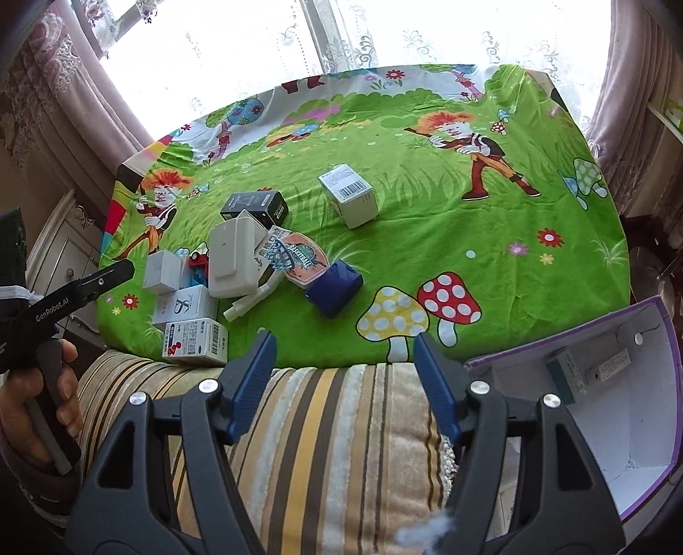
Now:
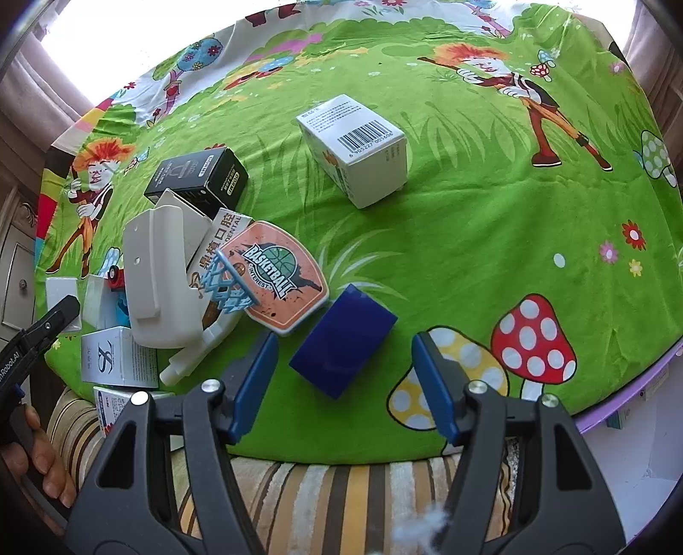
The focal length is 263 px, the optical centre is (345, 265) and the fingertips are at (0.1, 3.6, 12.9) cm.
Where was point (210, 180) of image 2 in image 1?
[268, 208]
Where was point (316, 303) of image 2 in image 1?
[322, 272]
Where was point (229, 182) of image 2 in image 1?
[278, 211]
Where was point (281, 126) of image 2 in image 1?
[309, 179]
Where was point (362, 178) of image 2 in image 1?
[350, 211]
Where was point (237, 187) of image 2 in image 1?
[282, 215]
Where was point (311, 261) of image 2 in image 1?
[322, 253]
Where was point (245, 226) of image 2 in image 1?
[287, 234]
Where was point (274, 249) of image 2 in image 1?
[303, 246]
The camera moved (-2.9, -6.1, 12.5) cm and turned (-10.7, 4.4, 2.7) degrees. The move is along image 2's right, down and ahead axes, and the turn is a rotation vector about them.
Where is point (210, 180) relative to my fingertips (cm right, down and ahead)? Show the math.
Same point in image 1: (268, 208)
Lens distortion: too large to triangulate
Depth by eye ≈ 15.4 cm
Right of the camera ≈ -9.1 cm
Down from the camera ≈ -5.7 cm
From the fingertips = (right, down, depth) - fingertips = (-9.1, -5.7, 15.4) - (0.1, 3.6, 12.9) = (-9.2, -9.3, 2.5) cm
Between the fingers? no
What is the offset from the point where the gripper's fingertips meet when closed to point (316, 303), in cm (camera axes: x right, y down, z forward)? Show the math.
Same point in image 1: (322, 272)
Lens distortion: small
Corrected for the turn = (322, 272) rotated by (10.7, -4.4, -2.7) degrees = (300, 224)
Parallax in y = 224 - 303 = -79 px
Pixels from centre = 224 - 265 = -41 px
Depth = (focal length * move down - pixels from centre * move ahead) / parallax = (263 * (-6.1) - (-41) * 12.5) / (-79) = (-1604.3 - (-512.5)) / (-79) = -1091.8 / (-79) = 13.8 cm
Right of the camera = (x - centre x) * depth / focal length = (316 - 345) * 13.8 / 263 = -1.5 cm
Down from the camera = (y - centre y) * depth / focal length = (303 - 265) * 13.8 / 263 = 2.0 cm
From the fingertips = (right, down, depth) - fingertips = (-1.5, 2.0, 13.8) - (0.1, 3.6, 12.9) = (-1.6, -1.6, 0.9) cm
Between the fingers? maybe
